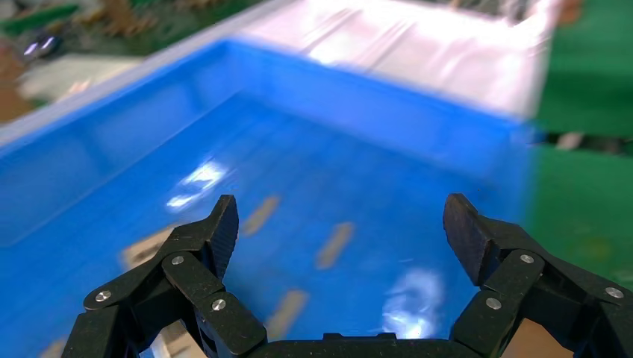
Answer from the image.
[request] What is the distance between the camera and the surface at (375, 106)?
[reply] 334 millimetres
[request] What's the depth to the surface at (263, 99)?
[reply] 400 millimetres
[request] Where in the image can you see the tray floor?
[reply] (388, 149)
